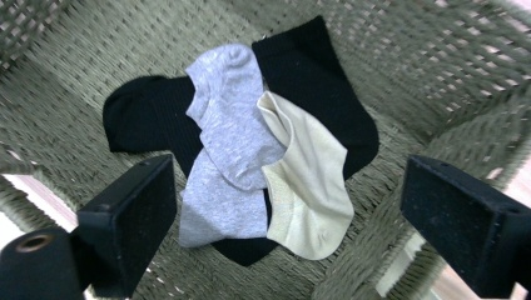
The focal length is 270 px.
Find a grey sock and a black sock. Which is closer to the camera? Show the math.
Grey sock: at (242, 146), depth ~ 23.3 cm
Black sock: at (303, 73), depth ~ 25.7 cm
Compare the depths: 23.3 < 25.7
Closer to the camera: grey sock
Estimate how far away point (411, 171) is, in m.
0.09
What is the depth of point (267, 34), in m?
0.27
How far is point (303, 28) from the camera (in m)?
0.26
